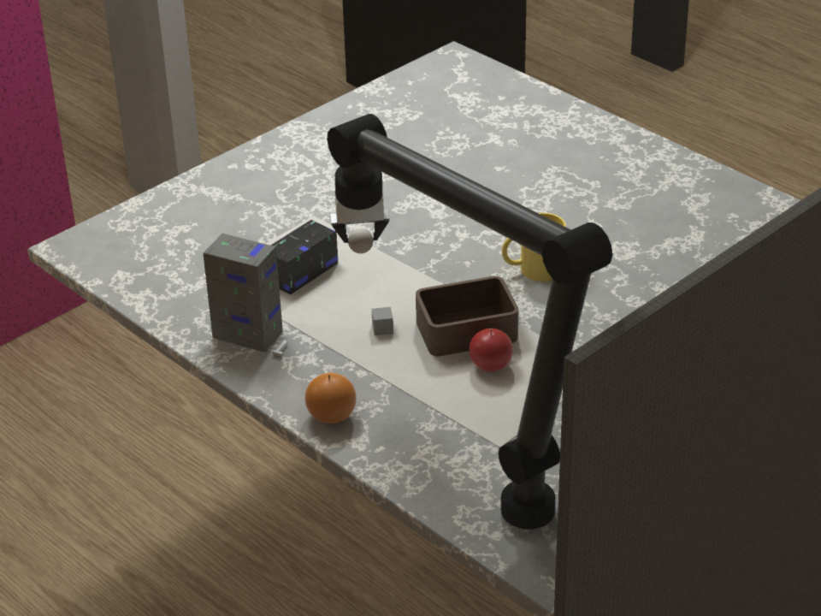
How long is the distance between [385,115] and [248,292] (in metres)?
0.806

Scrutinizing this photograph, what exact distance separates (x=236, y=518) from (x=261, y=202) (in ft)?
3.042

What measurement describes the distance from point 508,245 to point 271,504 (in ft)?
3.838

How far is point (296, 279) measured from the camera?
3.019 m

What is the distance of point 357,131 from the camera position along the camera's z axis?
8.200 ft

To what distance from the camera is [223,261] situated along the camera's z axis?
281.8 centimetres

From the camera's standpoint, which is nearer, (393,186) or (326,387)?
(326,387)

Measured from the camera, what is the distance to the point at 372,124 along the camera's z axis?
251.3cm

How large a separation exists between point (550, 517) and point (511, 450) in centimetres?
13.9

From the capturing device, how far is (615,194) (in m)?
3.262

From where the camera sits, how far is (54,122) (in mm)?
4238

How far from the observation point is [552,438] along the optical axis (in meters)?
2.495

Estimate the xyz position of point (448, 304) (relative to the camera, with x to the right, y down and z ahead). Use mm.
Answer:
(65, -7, 2955)

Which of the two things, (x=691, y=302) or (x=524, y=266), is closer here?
(x=691, y=302)

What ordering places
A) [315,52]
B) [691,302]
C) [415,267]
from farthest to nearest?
1. [315,52]
2. [415,267]
3. [691,302]

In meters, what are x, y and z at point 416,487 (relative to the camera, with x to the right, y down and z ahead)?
(0.010, 0.271, 2.623)

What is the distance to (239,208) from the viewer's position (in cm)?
325.3
